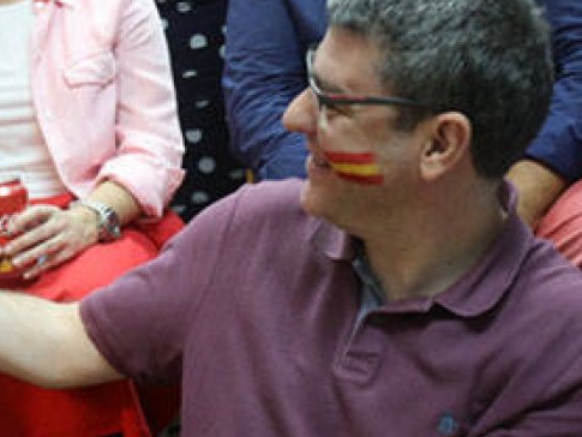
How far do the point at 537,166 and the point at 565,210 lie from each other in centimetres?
8

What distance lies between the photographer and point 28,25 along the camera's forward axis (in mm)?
2820

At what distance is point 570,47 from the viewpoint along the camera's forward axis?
2.73 m

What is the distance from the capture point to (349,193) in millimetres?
1885

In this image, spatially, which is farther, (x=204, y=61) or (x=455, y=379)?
(x=204, y=61)

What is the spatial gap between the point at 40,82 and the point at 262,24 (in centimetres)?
38

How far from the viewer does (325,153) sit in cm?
190

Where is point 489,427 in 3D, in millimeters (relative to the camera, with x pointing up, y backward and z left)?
(-221, -1824, -208)

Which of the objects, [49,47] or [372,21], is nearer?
[372,21]

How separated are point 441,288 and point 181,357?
0.33 m

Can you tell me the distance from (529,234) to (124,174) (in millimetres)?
975

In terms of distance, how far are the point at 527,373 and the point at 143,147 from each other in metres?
1.14

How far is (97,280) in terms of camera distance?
2.59 m

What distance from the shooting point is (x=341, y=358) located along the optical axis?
1869 millimetres

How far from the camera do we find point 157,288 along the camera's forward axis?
6.51ft

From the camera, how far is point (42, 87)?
277 cm

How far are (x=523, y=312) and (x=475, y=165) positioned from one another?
0.57ft

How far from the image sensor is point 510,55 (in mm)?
1857

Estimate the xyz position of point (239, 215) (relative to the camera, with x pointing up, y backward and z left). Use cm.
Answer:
(0, -198, 6)

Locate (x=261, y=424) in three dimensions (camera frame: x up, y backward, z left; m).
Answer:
(-0.23, -1.90, 0.03)

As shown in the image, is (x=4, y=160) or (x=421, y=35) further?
(x=4, y=160)
